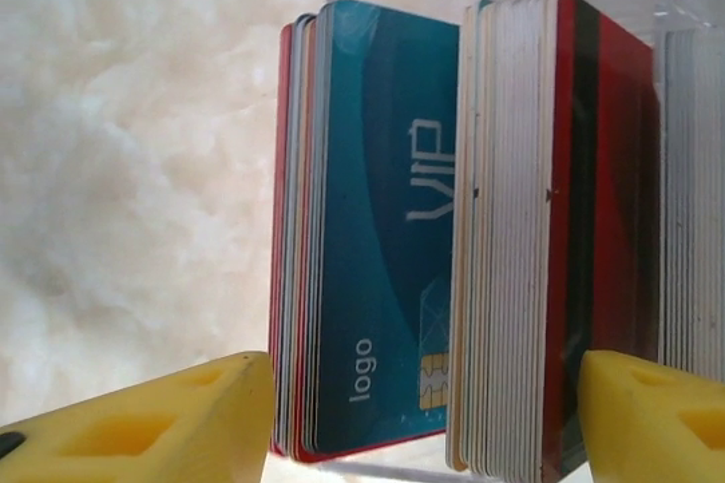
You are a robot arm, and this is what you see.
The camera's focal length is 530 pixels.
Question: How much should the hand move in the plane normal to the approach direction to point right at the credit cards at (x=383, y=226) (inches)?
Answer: Left 0.3 in, up 0.8 in

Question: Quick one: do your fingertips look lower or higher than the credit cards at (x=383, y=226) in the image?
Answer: Lower

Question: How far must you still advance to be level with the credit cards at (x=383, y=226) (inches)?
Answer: Around 0.7 in

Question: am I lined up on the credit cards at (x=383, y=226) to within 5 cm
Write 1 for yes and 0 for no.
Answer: 1

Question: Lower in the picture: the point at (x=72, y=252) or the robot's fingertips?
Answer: The robot's fingertips

